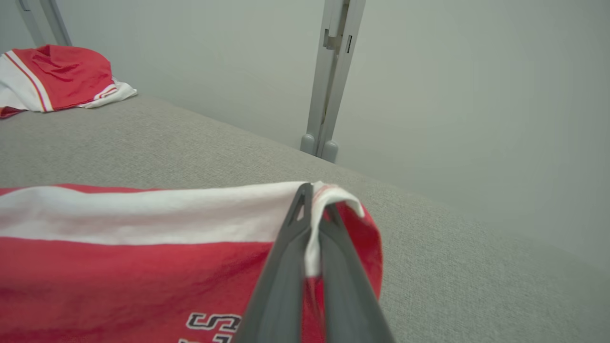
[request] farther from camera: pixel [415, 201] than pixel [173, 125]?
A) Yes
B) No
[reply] B
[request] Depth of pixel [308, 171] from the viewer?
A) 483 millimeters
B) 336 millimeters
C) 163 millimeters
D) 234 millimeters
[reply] B
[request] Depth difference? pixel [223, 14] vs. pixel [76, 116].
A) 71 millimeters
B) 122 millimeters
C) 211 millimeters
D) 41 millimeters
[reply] C
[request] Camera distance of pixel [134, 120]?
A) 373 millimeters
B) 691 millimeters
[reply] A
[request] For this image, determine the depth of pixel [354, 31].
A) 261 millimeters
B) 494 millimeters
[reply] B
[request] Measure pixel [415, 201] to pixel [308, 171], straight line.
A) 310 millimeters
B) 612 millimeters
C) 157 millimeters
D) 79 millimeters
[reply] C
